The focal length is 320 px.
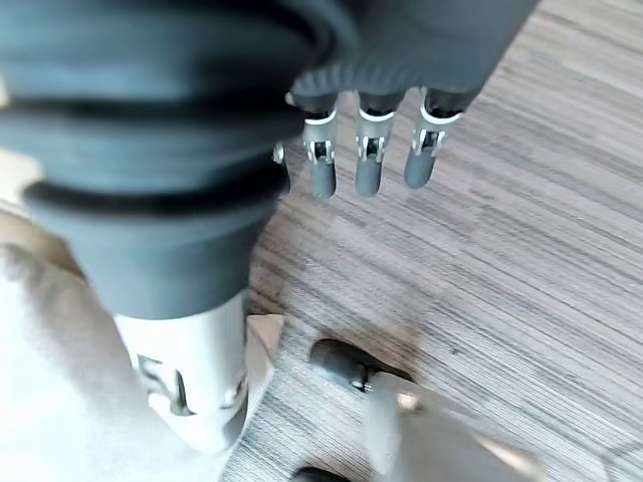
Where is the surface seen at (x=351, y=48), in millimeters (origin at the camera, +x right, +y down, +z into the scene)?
(9, -41, 62)

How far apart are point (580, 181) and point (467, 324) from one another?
33.6cm

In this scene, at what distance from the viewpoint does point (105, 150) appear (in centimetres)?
4.4

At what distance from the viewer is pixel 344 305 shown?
22.95 inches

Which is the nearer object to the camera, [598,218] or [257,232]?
[257,232]

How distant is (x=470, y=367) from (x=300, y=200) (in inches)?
16.73

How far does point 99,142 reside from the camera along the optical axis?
43 mm

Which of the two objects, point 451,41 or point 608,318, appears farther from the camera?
point 608,318

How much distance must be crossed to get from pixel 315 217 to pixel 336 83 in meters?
0.543

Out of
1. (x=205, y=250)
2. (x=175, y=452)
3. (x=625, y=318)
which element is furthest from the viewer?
(x=625, y=318)

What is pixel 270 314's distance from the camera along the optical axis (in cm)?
59.1

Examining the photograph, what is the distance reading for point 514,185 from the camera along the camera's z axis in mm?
587

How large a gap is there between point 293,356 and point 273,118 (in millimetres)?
559

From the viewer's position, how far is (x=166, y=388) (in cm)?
10.3

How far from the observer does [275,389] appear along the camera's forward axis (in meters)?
0.570

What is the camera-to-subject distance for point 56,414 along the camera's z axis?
0.803 feet

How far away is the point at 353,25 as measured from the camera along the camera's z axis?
0.057 meters

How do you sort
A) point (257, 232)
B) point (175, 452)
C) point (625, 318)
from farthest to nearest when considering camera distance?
point (625, 318) > point (175, 452) > point (257, 232)

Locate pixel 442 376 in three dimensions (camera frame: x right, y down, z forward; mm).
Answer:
(232, 200, 546)

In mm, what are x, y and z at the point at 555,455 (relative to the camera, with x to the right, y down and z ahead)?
(398, 314, 508)

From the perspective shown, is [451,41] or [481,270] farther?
[481,270]

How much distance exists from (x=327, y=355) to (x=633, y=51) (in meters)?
0.844

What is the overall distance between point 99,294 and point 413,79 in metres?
0.093
